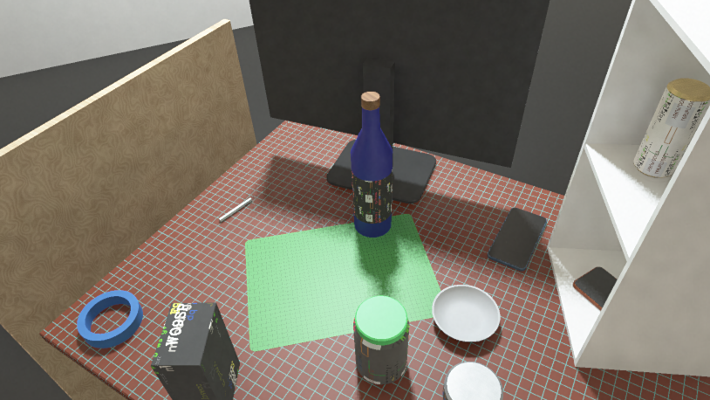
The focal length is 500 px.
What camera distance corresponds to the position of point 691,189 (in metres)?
0.52

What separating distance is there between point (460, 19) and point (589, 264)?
49.7 cm

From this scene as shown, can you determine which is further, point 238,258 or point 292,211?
point 292,211

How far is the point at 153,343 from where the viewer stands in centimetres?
83.8

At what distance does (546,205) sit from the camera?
3.412ft

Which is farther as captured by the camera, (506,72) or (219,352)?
(506,72)

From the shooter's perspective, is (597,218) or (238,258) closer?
(597,218)

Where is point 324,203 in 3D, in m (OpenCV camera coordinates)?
(-0.067, 0.008, 1.069)

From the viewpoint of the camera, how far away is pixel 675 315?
2.193ft

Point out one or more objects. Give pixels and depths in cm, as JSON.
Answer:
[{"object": "bowl", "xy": [466, 313], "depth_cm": 85.4}, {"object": "can", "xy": [672, 127], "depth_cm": 65.5}, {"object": "monitor", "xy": [405, 54], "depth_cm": 91.9}, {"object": "box", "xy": [197, 361], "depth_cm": 62.5}]

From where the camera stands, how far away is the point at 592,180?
82.7 cm

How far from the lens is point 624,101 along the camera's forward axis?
72.3cm

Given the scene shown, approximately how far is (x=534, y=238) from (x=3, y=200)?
39.34 inches

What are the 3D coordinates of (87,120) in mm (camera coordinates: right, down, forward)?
(-545, -163, 1008)

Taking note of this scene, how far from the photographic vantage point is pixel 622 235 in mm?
640

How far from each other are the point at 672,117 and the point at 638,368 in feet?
1.26

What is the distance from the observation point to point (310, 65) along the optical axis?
1017mm

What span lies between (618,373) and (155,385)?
0.72 m
